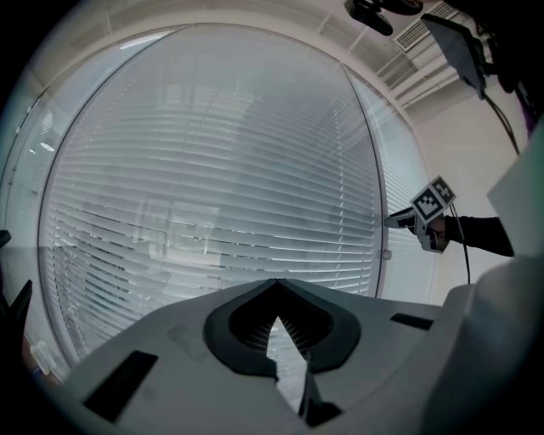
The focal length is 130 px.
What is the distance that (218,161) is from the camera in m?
0.209

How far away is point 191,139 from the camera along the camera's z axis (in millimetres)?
196

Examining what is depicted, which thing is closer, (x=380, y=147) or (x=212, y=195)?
(x=212, y=195)

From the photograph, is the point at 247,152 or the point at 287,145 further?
the point at 287,145

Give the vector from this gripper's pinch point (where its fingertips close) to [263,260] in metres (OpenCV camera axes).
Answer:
(-0.026, 0.022, 0.106)

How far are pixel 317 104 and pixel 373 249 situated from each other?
484mm

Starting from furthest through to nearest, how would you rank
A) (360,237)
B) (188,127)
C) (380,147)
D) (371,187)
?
(380,147)
(371,187)
(360,237)
(188,127)

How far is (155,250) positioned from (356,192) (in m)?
0.462

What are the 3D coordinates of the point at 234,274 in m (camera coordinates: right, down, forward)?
(-0.066, 0.096, 0.197)

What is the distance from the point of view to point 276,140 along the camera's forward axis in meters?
0.252

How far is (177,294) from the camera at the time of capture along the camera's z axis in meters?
0.162

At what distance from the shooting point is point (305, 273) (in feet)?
0.780

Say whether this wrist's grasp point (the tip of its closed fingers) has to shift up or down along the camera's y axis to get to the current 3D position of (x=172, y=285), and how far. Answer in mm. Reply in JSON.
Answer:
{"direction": "down", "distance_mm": 57}

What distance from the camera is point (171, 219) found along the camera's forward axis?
6.87 inches

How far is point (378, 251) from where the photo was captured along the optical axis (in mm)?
325

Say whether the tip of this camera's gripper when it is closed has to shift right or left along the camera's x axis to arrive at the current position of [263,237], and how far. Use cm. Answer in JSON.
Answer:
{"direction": "left", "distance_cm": 2.7}

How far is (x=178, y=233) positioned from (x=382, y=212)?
0.528m

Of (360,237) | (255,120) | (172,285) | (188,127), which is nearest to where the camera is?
(172,285)

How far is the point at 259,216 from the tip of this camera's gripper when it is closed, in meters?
0.130

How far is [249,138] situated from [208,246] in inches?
8.55

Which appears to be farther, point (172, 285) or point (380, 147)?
point (380, 147)

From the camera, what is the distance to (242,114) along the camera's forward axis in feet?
0.770

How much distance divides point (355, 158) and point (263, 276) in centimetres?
41.2

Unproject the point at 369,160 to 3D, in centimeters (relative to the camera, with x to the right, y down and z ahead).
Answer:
(33.0, -19.9, 36.5)

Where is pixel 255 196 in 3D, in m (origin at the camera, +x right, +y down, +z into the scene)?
(-0.033, -0.037, 0.223)

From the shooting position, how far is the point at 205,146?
0.203 meters

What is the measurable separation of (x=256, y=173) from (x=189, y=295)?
0.791 feet
